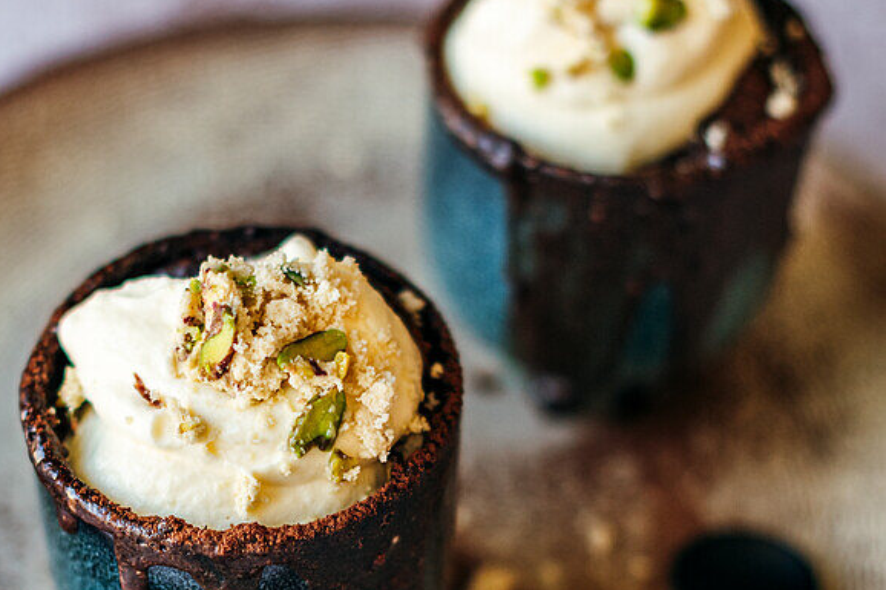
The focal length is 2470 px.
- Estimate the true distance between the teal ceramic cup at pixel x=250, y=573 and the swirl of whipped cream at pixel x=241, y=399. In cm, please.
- approx 2.6 centimeters
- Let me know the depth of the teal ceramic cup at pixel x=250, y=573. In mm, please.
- The camera is 362 millimeters from the teal ceramic cup at pixel x=250, y=573.
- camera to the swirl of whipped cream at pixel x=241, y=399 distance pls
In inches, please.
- Maybe 14.3 inches.
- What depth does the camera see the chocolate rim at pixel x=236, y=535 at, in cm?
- Maybe 35.9 centimeters.
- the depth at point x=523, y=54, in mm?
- It's about 427 millimeters away.
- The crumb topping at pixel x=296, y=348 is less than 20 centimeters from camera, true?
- No.
